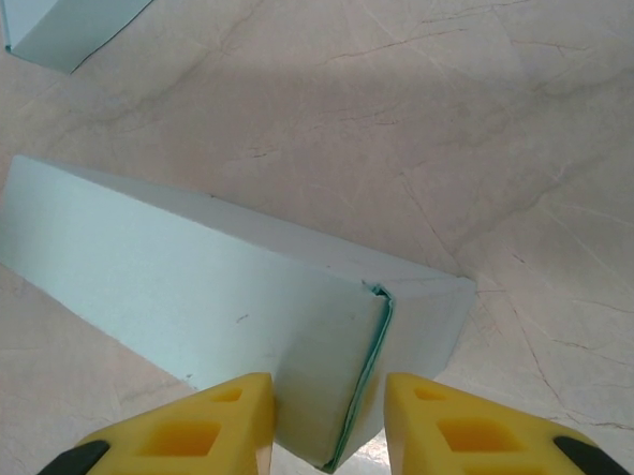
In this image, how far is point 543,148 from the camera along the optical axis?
0.160m

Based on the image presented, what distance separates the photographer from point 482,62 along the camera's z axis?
172 mm

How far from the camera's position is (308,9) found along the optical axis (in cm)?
21.5

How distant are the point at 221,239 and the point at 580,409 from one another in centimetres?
14.2

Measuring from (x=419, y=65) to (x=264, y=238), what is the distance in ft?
0.390

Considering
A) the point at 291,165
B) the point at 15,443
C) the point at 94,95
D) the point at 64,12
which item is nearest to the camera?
the point at 291,165

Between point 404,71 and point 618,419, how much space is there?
0.159 m

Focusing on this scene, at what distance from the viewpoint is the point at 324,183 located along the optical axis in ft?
0.679

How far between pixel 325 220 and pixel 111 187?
0.102 m

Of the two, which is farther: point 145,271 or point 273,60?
point 273,60

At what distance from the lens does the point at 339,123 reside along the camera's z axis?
0.669ft

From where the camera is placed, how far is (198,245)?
0.106 meters

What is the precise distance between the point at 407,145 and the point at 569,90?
2.54 inches

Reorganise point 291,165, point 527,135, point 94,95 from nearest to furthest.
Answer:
point 527,135 → point 291,165 → point 94,95

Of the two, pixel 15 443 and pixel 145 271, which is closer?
pixel 145 271

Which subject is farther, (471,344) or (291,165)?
(291,165)

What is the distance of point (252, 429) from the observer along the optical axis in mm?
69

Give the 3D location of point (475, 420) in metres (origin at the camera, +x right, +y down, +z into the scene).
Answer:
(0.027, 0.031, 0.070)

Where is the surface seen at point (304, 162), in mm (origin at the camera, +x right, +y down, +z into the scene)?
(-6, -38, 213)

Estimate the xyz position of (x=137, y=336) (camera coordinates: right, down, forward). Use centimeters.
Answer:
(-4.8, 2.7, 11.4)

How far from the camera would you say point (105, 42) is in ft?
0.974

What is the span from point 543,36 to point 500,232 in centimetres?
7.8

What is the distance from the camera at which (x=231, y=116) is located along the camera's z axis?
0.238 meters
